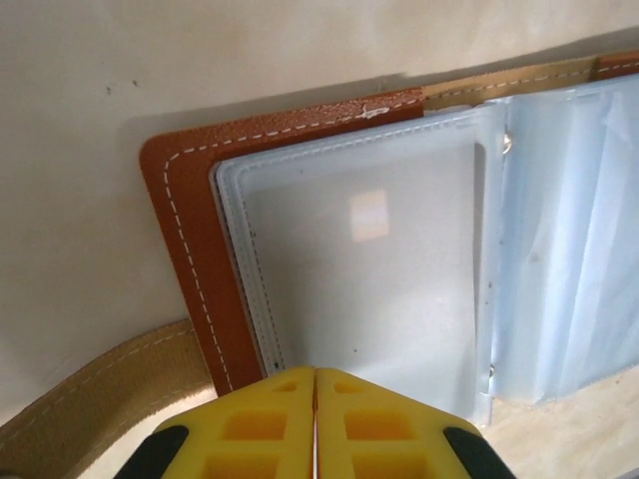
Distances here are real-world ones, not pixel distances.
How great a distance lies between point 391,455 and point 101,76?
78mm

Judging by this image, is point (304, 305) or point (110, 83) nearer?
point (110, 83)

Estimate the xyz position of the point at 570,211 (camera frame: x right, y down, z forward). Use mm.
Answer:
(64, -8, 96)

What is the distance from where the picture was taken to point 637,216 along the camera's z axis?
10.8 centimetres

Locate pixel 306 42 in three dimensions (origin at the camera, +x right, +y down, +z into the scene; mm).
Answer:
(-1, -39, 75)

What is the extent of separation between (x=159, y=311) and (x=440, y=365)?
76 millimetres

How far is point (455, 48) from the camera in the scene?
0.277ft

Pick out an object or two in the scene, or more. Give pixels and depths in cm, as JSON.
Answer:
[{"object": "tan strap", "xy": [91, 409], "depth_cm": 8.2}]

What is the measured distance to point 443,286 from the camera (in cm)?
9.9

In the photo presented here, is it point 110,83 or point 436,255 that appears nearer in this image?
point 110,83

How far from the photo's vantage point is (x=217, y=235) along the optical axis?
0.079 m

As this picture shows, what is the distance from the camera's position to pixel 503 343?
0.116 m

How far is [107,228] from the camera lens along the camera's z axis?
78mm

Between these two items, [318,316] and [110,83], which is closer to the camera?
[110,83]

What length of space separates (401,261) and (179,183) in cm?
5.2

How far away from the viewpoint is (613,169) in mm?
96

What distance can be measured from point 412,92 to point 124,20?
55 millimetres

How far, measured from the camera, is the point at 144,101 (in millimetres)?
71
